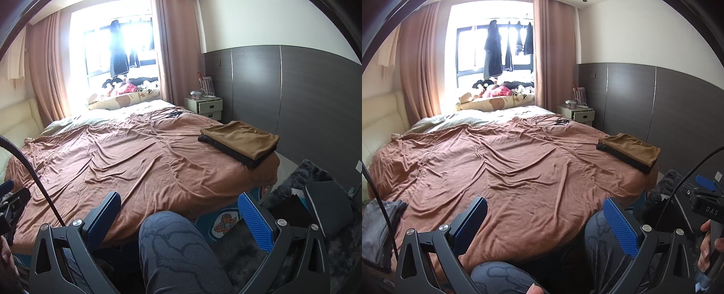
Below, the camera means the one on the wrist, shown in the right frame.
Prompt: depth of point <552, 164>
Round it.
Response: 61 cm

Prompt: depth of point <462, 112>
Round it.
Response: 126 cm

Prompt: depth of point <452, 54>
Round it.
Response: 137 cm

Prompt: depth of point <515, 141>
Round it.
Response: 84 cm

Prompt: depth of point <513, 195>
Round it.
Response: 46 cm

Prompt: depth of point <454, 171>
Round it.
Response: 58 cm

